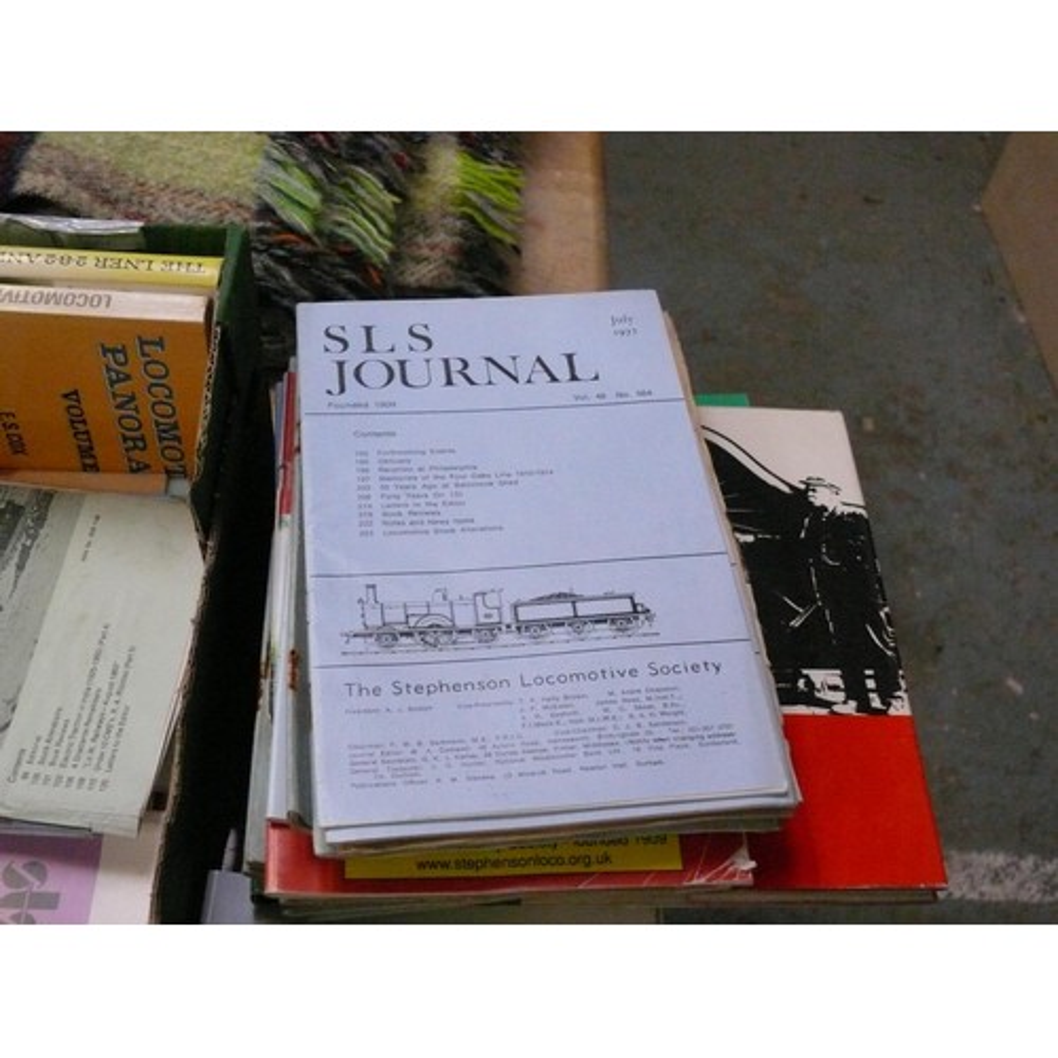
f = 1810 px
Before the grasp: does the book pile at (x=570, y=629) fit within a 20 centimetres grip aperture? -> no
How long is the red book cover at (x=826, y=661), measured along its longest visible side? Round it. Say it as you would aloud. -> twenty-three centimetres
